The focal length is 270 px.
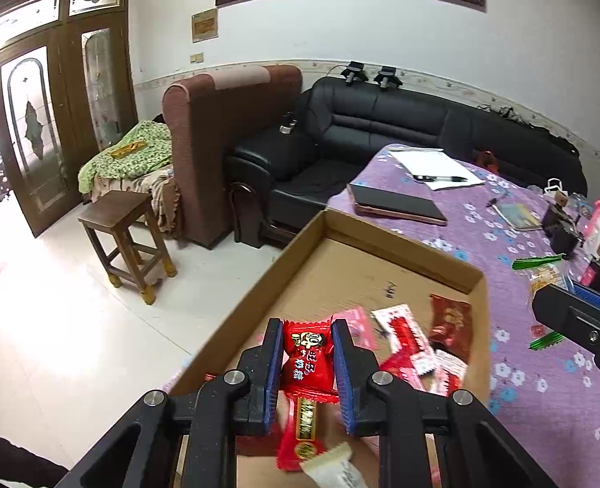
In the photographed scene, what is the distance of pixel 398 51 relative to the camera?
4.045 feet

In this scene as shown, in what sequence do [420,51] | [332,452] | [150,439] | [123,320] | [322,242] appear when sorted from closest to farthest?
[150,439] < [332,452] < [322,242] < [123,320] < [420,51]

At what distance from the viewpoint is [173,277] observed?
1.299m

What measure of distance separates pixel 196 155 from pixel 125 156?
3.342 ft

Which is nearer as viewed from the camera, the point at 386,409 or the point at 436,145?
the point at 386,409

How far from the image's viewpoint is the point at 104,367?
861 millimetres

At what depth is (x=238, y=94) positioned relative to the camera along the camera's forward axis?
1.129 metres

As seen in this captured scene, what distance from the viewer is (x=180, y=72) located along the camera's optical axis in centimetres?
195.0

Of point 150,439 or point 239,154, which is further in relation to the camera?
point 239,154

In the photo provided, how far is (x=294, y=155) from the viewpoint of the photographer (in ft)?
4.245

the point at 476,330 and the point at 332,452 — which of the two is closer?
the point at 332,452

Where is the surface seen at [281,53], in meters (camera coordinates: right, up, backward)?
(-0.134, 1.356, -1.540)

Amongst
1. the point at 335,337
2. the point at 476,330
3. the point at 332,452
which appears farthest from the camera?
the point at 476,330

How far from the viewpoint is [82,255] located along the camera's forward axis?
1419 mm

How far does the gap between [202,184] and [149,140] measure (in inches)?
47.80

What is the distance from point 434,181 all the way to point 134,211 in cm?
108.7

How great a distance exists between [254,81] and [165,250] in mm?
979

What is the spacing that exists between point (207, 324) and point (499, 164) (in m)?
1.683

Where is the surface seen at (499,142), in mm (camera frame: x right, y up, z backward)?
(1071, 566, -1064)

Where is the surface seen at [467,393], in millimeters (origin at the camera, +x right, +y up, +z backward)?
(52, -45, -60)

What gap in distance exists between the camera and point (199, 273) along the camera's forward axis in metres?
1.332

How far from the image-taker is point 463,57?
106.1cm

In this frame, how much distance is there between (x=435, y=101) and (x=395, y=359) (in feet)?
4.979
